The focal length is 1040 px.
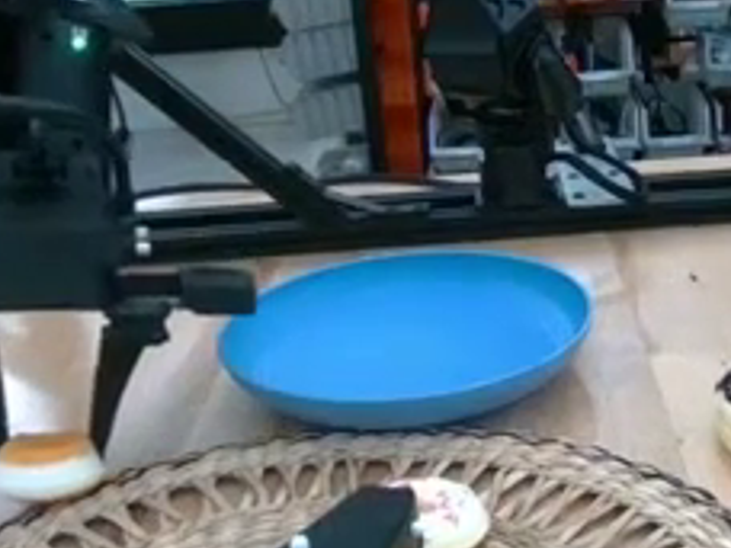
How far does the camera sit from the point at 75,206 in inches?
17.15

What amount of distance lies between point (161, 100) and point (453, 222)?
0.718 ft

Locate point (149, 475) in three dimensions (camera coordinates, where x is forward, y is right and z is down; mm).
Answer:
(469, -93, 89)

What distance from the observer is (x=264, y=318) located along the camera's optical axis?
59.0 centimetres

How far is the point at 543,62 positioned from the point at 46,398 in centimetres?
37.7

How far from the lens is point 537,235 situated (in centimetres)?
75.1

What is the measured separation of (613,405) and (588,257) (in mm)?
222

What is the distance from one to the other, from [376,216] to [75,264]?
35.9 centimetres

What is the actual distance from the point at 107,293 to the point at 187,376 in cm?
14.4

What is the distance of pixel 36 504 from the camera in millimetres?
462

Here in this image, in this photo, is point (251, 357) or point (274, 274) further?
point (274, 274)

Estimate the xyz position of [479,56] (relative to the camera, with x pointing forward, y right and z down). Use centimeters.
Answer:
(68.4, 7.6, -14.0)

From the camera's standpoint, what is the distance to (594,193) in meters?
0.764

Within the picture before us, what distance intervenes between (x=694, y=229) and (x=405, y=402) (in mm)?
349

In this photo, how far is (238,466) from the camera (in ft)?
1.524

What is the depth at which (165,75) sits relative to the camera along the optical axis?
75.2 cm

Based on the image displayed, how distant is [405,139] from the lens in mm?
2575

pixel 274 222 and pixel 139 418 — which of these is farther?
pixel 274 222

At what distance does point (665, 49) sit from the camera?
7.507 feet

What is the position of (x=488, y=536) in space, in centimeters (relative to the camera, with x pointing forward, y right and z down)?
(39.0, 4.7, 10.0)
